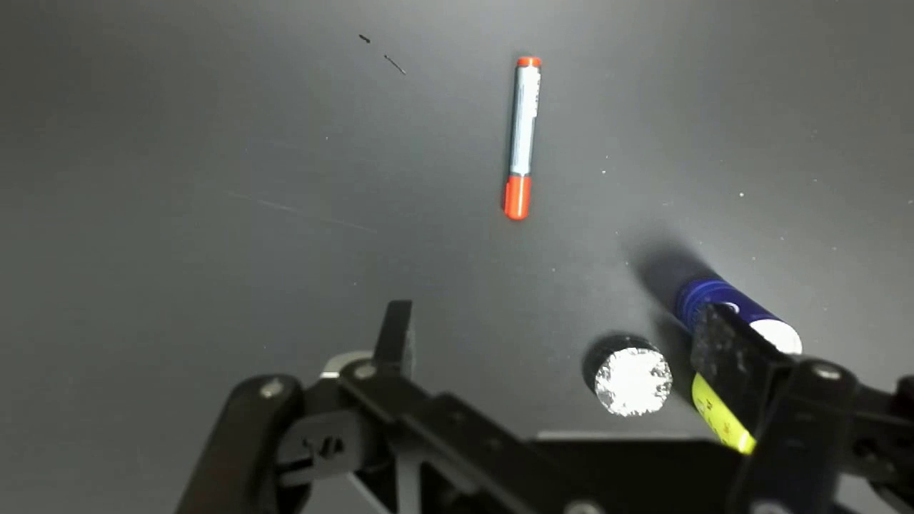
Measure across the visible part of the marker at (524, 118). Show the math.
Actual size ≈ 13.3 cm
Opposite edges: (515, 219), (530, 56)
Apparent size = √((530 − 515)² + (219 − 56)²) = 164 px
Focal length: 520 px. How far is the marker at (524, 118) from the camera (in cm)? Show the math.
Distance from the camera = focal length × actual size ÷ apparent size = 520 × 13.3 ÷ 164 = 42.2 cm
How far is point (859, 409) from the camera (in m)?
0.110
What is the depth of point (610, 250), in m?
0.477
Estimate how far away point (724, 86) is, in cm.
43.4
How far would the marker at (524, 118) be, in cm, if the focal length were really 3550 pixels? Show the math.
Distance from the camera = focal length × actual size ÷ apparent size = 3550 × 13.3 ÷ 164 = 287.9 cm
